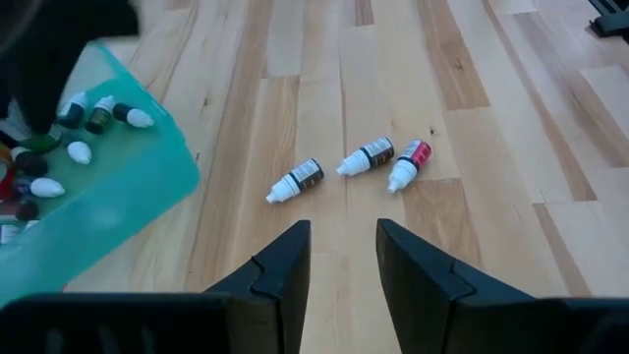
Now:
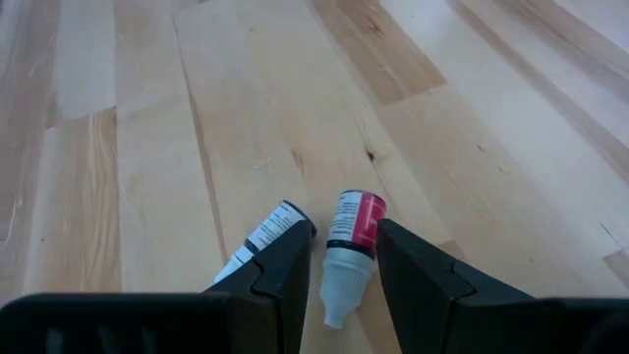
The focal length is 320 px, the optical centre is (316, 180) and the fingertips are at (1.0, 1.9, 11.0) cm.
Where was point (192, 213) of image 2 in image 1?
[333, 133]
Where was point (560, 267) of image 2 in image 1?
[509, 203]
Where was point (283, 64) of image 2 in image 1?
[397, 75]
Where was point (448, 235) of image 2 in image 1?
[458, 174]
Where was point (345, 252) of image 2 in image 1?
[406, 162]
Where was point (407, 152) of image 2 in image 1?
[452, 135]
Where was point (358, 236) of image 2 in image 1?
[413, 157]
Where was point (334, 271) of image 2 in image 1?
[399, 168]
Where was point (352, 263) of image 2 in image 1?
[409, 167]
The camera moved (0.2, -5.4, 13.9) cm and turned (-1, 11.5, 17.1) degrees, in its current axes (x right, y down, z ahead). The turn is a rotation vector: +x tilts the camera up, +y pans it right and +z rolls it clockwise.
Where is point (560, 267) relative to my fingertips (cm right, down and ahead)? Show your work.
Same point in image 1: (509, 203)
Lens distortion: small
Without the rotation = (509, 203) rotated by (1, -11.5, -17.1) degrees = (428, 152)
Parallax in x = 428 − 560 = -132 px
Pixels from centre = 428 − 316 = 112 px
Depth = (focal length × move right − pixels from centre × move ahead) / parallax = (320 × 0.2 − 112 × 13.9) / (-132) = (64 − 1556.8) / (-132) = -1492.8 / (-132) = 11.3 cm
Right of the camera = (x − centre x) × depth / focal length = (560 − 316) × 11.3 / 320 = 8.6 cm
Down from the camera = (y − centre y) × depth / focal length = (267 − 180) × 11.3 / 320 = 3.1 cm
From the fingertips = (right, down, depth) − fingertips = (8.6, 3.1, 11.3) − (1.0, 1.9, 11.0) = (7.6, 1.2, 0.3) cm
Would the fingertips close on that exact spot? no
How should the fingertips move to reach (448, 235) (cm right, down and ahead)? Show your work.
Same point in image 1: (458, 174)
Lens distortion: small
Without the rotation = (458, 174) rotated by (1, -11.5, -17.1) degrees = (379, 139)
Parallax in y = 139 − 235 = -96 px
Pixels from centre = 139 − 180 = -41 px
Depth = (focal length × move down − pixels from centre × move ahead) / parallax = (320 × (-5.4) − (-41) × 13.9) / (-96) = (-1728 − (-569.9)) / (-96) = -1158.1 / (-96) = 12.1 cm
Right of the camera = (x − centre x) × depth / focal length = (448 − 316) × 12.1 / 320 = 5.0 cm
Down from the camera = (y − centre y) × depth / focal length = (235 − 180) × 12.1 / 320 = 2.1 cm
From the fingertips = (right, down, depth) − fingertips = (5.0, 2.1, 12.1) − (1.0, 1.9, 11.0) = (4.0, 0.2, 1.1) cm
Would the fingertips close on that exact spot? maybe
